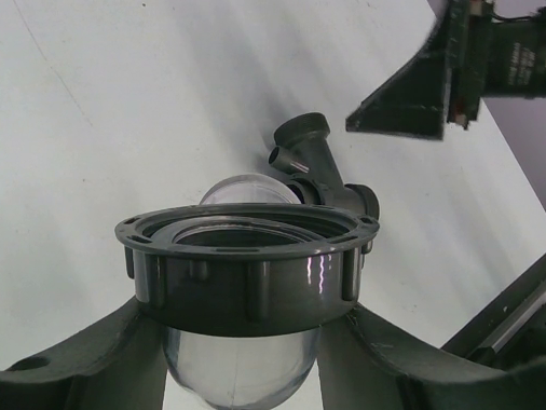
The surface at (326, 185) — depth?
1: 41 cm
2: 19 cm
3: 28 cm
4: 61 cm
1
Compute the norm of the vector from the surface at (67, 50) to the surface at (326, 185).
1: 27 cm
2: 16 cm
1
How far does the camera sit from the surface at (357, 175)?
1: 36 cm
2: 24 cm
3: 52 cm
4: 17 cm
3
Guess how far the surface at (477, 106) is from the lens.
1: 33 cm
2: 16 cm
1
